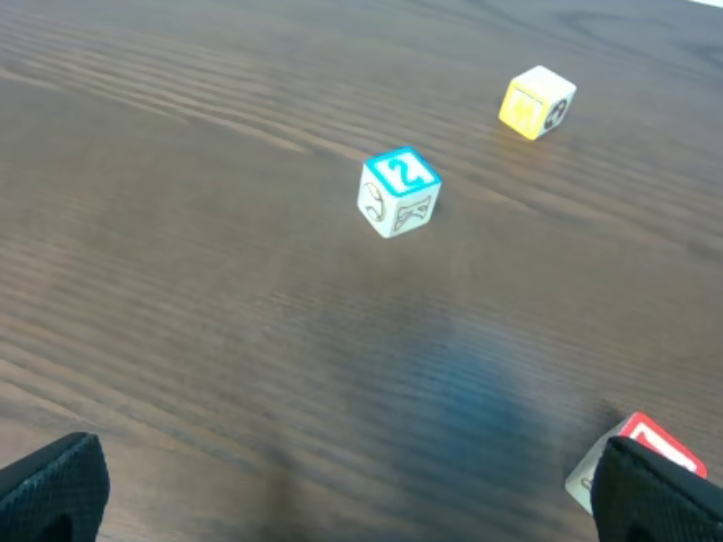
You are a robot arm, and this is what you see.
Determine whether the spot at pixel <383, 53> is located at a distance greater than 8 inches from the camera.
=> yes
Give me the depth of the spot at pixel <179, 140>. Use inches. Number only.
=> 12.0
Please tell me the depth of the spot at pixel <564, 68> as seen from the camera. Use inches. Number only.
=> 16.0
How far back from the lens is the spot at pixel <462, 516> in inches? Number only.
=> 7.8
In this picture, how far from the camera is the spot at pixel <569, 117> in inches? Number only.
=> 14.5
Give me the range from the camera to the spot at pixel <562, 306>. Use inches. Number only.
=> 10.5
